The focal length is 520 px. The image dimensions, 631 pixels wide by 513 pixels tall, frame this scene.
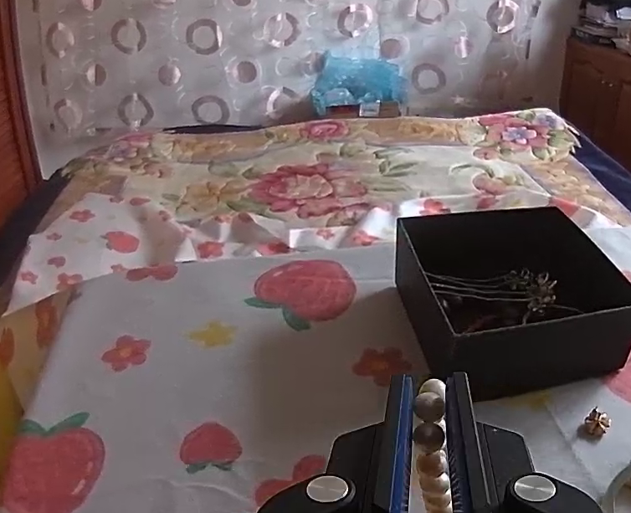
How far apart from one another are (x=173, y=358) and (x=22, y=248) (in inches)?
28.69

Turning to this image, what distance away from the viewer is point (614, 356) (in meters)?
0.276

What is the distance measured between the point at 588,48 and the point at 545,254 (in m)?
2.023

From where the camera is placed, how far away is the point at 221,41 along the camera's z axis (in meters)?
1.951

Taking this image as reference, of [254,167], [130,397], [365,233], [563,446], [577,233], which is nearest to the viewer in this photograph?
[563,446]

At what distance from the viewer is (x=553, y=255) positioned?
0.359 meters

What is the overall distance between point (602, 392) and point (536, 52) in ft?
7.194

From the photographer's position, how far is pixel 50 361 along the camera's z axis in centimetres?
33.3

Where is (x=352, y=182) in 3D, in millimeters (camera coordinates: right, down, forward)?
(86, -175, 1208)

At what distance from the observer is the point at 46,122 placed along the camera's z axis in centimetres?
200.7

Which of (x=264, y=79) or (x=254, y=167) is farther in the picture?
(x=264, y=79)

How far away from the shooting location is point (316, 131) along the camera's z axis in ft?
4.746

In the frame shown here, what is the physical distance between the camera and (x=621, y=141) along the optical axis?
1.770 meters

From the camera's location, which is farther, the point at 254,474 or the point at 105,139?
the point at 105,139

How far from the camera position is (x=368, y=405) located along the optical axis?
289 millimetres

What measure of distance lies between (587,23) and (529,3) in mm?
307

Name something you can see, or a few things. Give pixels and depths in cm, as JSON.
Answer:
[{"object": "flowered cloth", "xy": [162, 351], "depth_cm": 33.8}]

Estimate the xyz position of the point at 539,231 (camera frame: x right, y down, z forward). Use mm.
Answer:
(168, -19, 362)
